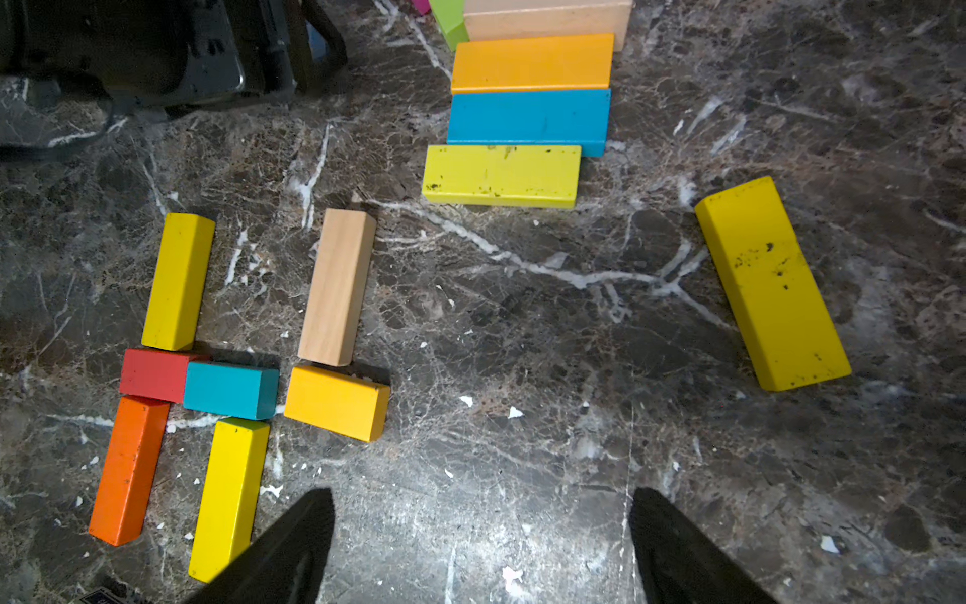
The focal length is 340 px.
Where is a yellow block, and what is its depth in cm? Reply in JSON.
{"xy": [790, 334], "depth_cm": 15.4}
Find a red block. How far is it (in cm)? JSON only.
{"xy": [156, 370], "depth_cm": 23.3}
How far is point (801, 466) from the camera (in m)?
0.159
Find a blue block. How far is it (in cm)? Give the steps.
Pixel: (555, 116)
Edge pixels: (452, 109), (607, 123)
Span in pixels = √((607 − 452)² + (123 − 109)²) = 156 px
True span ≈ 9.0 cm
Depth = focal length × true span / span in pixels = 340 × 9.0 / 156 = 19.6 cm
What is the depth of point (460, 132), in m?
0.202
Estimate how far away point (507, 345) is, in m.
0.195
